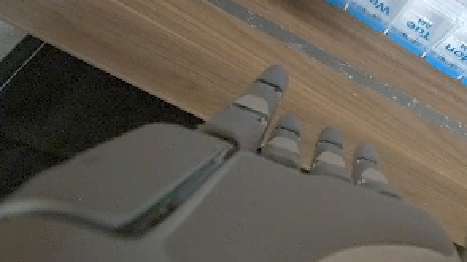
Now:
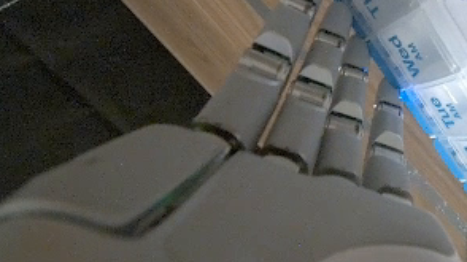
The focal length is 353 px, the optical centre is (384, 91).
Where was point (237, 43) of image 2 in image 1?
[221, 55]
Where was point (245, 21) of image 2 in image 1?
[224, 29]
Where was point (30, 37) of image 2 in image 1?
[15, 129]
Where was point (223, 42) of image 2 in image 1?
[206, 60]
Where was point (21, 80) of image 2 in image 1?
[21, 171]
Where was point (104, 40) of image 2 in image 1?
[86, 109]
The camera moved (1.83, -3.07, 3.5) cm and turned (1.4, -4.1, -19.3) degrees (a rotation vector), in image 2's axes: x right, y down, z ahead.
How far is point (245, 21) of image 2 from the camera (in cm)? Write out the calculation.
Match in image 1: (224, 29)
Lens distortion: small, but non-square pixels can throw off triangulation
Estimated depth ≈ 29.5 cm
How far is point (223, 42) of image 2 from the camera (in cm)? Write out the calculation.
Match in image 1: (206, 60)
Lens distortion: small
Corrected for the turn = (206, 60) rotated by (-1.4, 4.1, 19.3) degrees = (255, 18)
Parallax in x = 255 - 223 = 32 px
Pixels from centre = 255 - 384 = -129 px
Depth = (focal length · move right - pixels from centre · move ahead) / parallax = (353 · 1.83 - (-129) · 3.5) / 32 = (645.99 - (-451.5)) / 32 = 1097.49 / 32 = 34.3 cm
